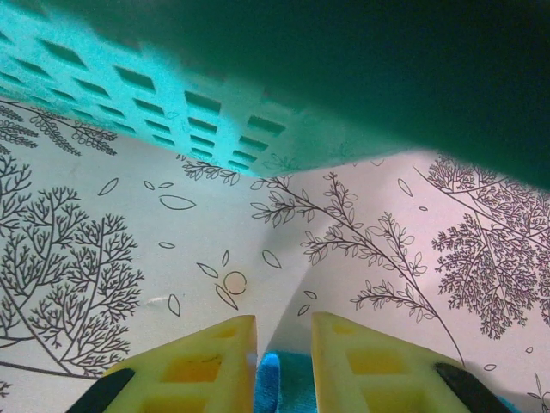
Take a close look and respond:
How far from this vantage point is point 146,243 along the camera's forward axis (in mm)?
103

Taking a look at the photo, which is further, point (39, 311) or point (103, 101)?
point (39, 311)

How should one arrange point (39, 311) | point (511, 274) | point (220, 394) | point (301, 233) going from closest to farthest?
1. point (220, 394)
2. point (39, 311)
3. point (301, 233)
4. point (511, 274)

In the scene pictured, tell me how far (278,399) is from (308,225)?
0.181 feet

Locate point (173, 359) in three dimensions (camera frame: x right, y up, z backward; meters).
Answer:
(-0.022, -0.032, -0.070)

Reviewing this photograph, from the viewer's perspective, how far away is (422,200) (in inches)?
5.33

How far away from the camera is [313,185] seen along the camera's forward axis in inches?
4.86

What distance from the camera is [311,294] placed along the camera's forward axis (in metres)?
0.114

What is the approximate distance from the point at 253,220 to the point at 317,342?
4.8 centimetres

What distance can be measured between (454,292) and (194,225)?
4.00 inches

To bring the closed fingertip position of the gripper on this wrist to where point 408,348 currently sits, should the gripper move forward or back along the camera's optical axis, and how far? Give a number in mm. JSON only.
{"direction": "back", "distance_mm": 24}

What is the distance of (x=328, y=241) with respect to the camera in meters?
0.120

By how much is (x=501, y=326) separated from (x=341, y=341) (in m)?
0.097

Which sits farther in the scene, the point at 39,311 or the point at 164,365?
the point at 39,311

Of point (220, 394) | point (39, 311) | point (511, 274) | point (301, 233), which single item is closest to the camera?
point (220, 394)

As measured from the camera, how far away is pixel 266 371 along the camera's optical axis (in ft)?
0.335

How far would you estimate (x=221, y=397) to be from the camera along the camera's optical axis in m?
0.055

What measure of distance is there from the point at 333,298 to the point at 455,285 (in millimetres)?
53

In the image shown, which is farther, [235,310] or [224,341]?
[235,310]

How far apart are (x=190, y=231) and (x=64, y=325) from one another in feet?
0.142

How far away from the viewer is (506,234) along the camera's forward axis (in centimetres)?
14.4

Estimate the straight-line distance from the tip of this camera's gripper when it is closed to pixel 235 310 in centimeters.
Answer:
2.0

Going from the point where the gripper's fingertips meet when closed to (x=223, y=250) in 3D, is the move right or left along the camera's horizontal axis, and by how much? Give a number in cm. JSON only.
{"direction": "left", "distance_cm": 1.9}

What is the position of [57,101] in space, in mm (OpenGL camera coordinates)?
(-55, 26, -82)

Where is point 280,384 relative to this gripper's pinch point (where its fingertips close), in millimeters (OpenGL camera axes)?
(-1, -18, -5)

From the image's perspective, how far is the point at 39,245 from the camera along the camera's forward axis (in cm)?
9.5

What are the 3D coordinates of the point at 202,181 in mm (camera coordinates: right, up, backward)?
(-25, 9, -113)
